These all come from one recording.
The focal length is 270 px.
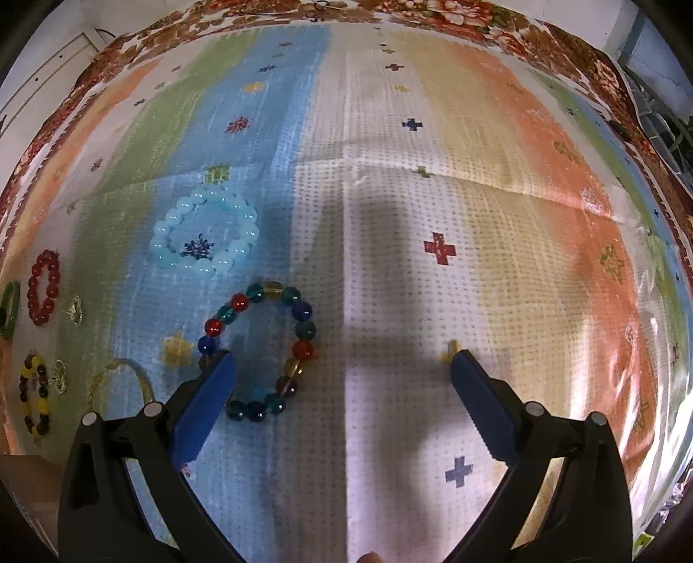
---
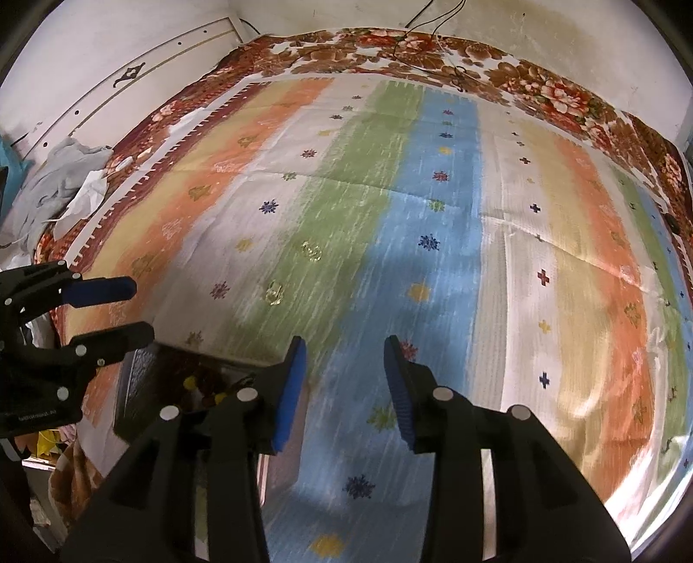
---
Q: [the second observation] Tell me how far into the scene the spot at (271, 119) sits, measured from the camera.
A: around 43.4 centimetres
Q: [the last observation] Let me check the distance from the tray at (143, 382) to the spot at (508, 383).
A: around 31.5 centimetres
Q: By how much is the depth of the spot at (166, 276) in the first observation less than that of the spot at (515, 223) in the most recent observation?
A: 14.6 centimetres
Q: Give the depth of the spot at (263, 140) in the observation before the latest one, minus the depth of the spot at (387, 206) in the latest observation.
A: -12.6 centimetres
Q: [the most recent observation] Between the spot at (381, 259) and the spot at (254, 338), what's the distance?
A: around 14.3 centimetres
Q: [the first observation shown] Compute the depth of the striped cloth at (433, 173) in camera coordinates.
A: around 16.3 centimetres
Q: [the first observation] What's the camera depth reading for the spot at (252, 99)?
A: around 19.5 centimetres
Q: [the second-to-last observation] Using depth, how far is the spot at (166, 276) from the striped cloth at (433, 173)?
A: around 18.1 centimetres
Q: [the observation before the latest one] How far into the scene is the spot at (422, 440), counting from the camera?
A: around 10.0 centimetres
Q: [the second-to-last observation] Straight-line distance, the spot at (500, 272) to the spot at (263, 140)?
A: around 18.4 centimetres
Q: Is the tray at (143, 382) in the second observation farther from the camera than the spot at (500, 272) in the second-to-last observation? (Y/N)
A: Y
